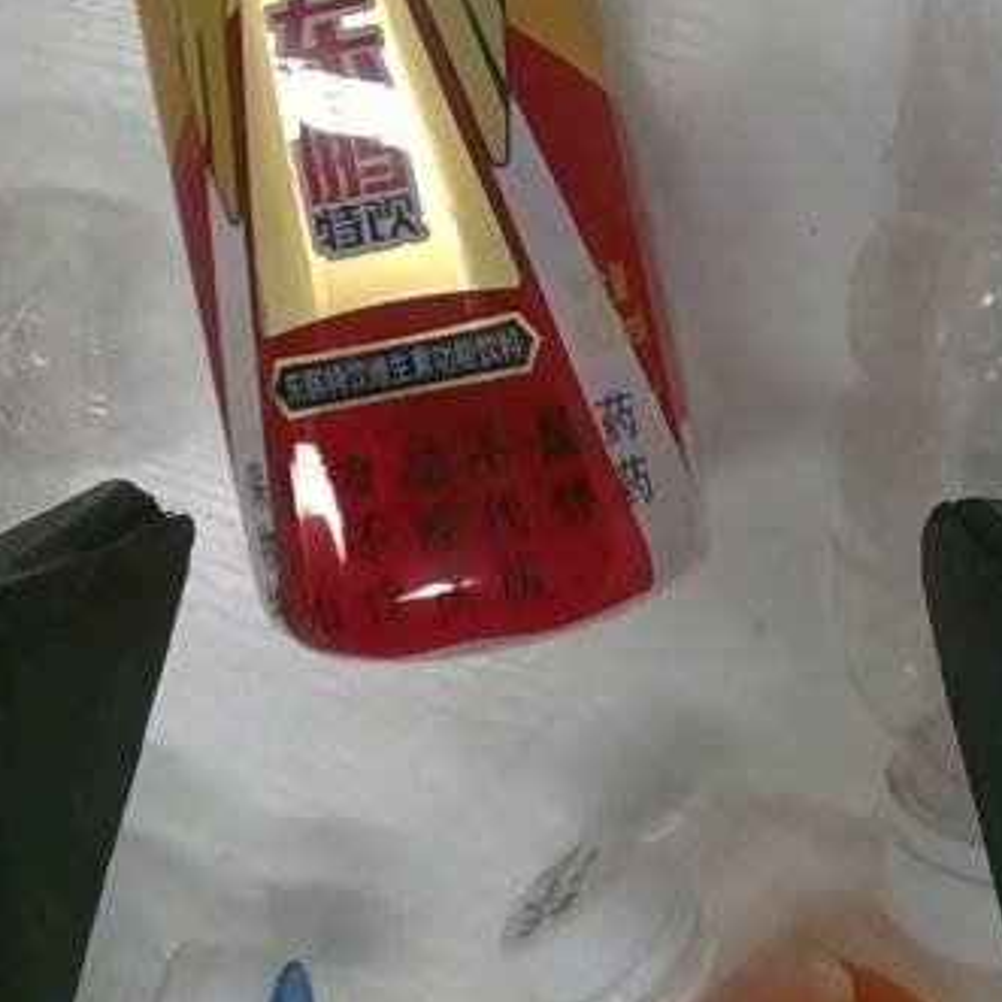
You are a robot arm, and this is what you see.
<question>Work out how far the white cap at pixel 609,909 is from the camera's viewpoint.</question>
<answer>around 8.1 in</answer>
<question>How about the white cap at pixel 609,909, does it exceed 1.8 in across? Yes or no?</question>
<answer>no</answer>
